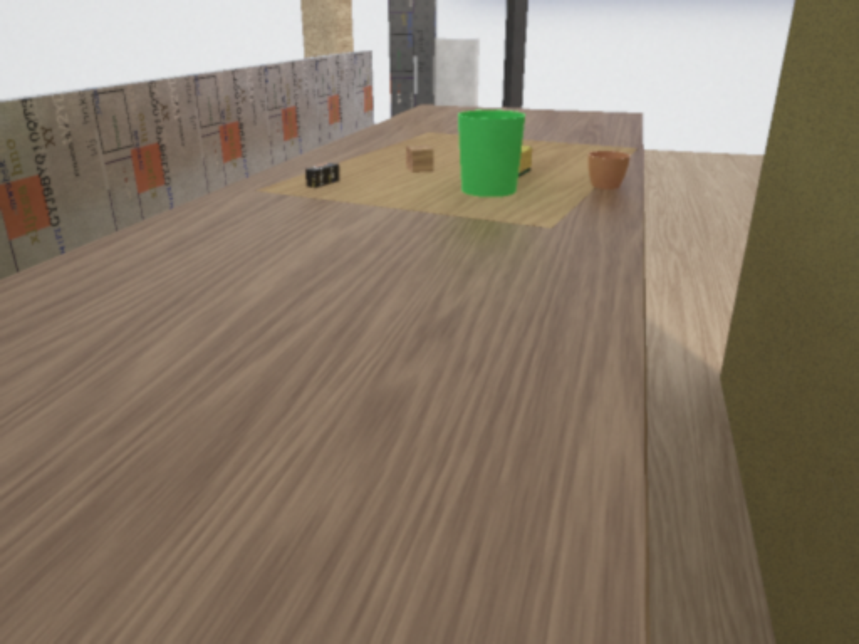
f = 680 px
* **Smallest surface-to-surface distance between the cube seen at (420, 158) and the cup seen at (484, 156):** 108 mm
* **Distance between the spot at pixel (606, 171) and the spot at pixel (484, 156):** 181 mm
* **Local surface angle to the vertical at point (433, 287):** 90°
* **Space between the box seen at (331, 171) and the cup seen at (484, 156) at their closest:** 182 mm
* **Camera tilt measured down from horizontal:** 24°
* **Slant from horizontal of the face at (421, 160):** 90°
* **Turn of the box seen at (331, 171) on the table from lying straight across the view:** 56°
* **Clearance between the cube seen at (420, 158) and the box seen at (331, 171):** 122 mm
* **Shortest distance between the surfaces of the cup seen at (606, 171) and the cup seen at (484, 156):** 102 mm
